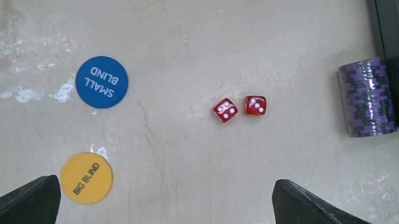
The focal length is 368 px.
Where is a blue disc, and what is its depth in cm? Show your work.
Location: (101, 81)
Endpoints: (75, 82), (128, 82)
Span in the image = 128 - 75 = 53 px
Physical span ≈ 4.9 cm
Depth = focal length · physical span / span in the image = 368 · 4.9 / 53 = 34.0 cm
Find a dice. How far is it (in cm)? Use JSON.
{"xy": [256, 105], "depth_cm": 33.5}
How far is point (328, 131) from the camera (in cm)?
35.5
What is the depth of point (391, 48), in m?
0.327
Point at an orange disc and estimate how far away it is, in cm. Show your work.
Location: (85, 176)
Endpoints: (87, 152), (87, 204)
Span in the image = 204 - 152 = 52 px
Physical span ≈ 4.8 cm
Depth = focal length · physical span / span in the image = 368 · 4.8 / 52 = 34.0 cm
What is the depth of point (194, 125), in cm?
34.9
